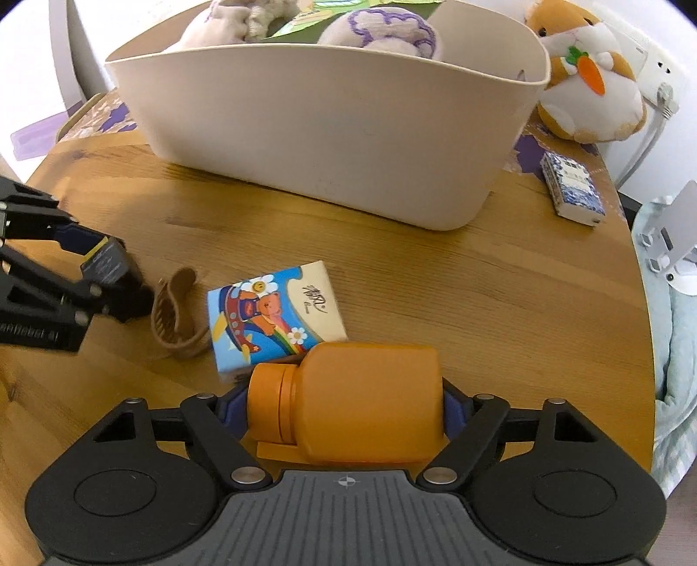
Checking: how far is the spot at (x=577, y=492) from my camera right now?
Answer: Estimated at 44 mm.
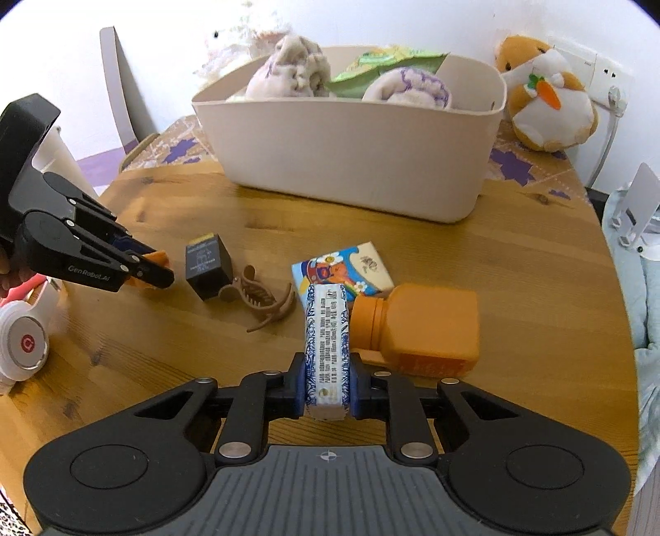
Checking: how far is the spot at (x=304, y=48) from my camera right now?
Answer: Estimated at 226 mm.
